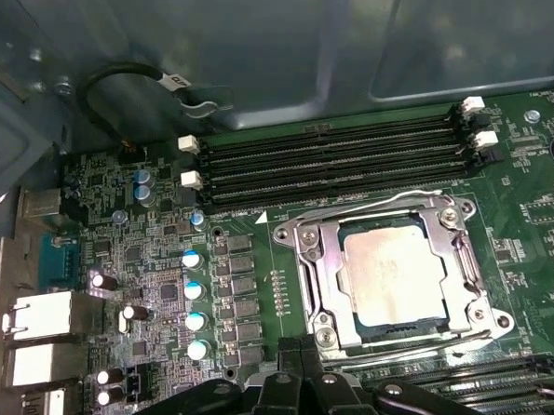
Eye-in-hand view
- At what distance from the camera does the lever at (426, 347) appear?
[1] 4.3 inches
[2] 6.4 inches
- [2] 6.4 inches
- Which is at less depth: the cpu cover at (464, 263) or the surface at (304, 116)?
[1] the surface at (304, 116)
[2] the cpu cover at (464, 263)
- [2] the cpu cover at (464, 263)
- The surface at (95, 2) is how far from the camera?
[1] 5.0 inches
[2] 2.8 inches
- [1] 5.0 inches
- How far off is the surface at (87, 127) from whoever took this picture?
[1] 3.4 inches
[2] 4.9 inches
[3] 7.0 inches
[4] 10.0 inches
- [3] 7.0 inches
